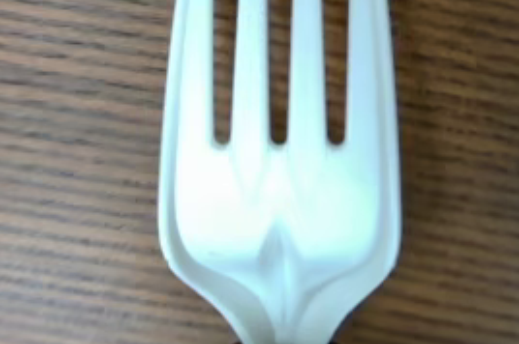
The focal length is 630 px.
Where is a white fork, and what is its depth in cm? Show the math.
Pixel: (279, 213)
Edge pixels: (161, 173), (397, 173)
Apparent size = 397 - 161 = 236 px
True size: about 3.2 cm
Depth = focal length * true size / apparent size = 630 * 3.2 / 236 = 8.5 cm
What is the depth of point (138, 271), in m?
0.095
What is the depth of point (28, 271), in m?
0.095
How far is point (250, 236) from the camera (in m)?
0.084
